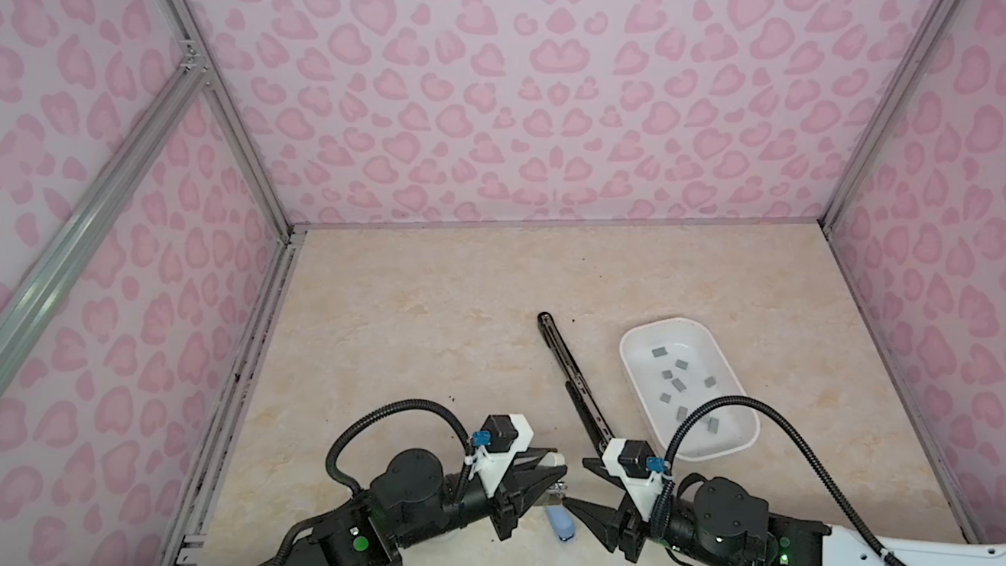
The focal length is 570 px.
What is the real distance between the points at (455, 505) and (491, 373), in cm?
39.4
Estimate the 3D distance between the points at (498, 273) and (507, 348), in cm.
18.4
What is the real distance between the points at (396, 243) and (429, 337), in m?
0.261
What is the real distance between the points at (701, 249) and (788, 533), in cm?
68.2
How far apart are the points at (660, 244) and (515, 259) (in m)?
0.309
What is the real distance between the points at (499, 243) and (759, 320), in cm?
53.4
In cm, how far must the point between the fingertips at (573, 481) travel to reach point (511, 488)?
11.5
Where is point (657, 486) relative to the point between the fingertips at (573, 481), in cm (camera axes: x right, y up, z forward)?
8.4, 2.9, -9.4
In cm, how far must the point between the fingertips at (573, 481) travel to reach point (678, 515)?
13.7
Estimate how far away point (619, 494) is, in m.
0.873
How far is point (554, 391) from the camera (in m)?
0.985
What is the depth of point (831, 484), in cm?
58.1
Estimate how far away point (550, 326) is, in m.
1.035
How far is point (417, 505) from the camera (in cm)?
55.5
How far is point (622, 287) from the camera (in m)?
1.126
